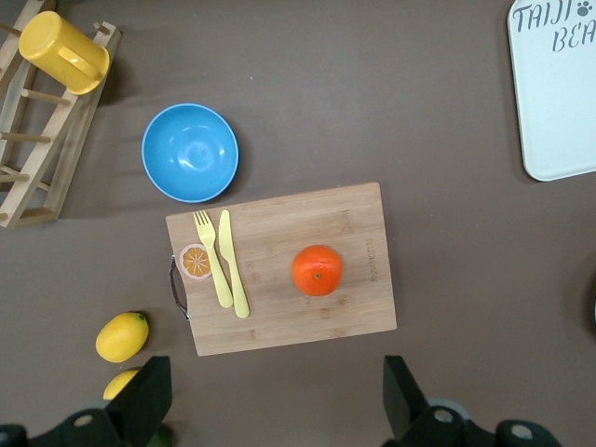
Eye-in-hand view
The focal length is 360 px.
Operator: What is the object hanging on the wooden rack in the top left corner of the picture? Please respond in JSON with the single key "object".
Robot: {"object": "yellow mug"}
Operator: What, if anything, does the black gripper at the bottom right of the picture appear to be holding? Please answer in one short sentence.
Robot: The gripper at the bottom right does not appear to be holding anything.
Operator: what is distance of the point at column 258, row 181 to the camera
Robot: It's roughly 55.3 cm from the lens.
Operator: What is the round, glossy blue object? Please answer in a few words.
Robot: A blue bowl.
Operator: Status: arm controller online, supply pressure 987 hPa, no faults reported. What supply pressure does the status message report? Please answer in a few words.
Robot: 987 hPa
